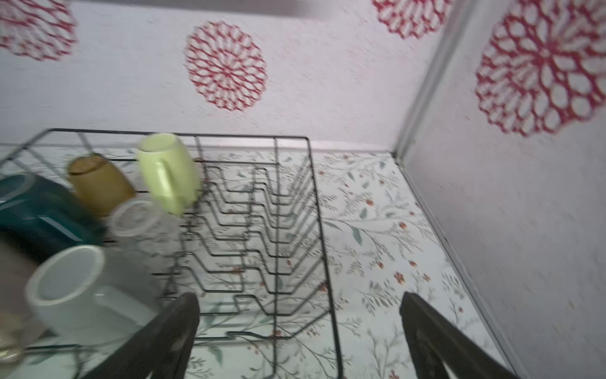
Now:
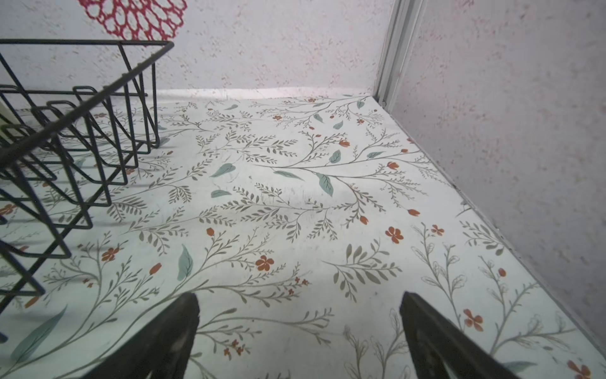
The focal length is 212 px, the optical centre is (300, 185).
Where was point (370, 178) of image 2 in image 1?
[387, 234]
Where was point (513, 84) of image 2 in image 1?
[487, 186]
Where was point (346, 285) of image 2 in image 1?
[369, 305]
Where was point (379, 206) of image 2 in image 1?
[391, 256]
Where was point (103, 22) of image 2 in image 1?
[207, 95]
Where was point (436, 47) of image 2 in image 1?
[443, 136]
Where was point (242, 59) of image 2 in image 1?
[296, 122]
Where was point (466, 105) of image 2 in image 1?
[459, 187]
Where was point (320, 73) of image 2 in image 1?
[353, 133]
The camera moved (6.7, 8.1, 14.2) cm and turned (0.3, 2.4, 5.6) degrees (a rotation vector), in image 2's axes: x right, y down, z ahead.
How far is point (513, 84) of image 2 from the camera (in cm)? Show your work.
In image 1: (487, 186)
Lens distortion: small, but non-square pixels can throw off triangulation
Depth ≈ 24.3 cm
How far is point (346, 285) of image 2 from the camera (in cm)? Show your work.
In image 1: (369, 305)
Lens distortion: small, but non-square pixels can throw off triangulation
Depth ≈ 17.6 cm
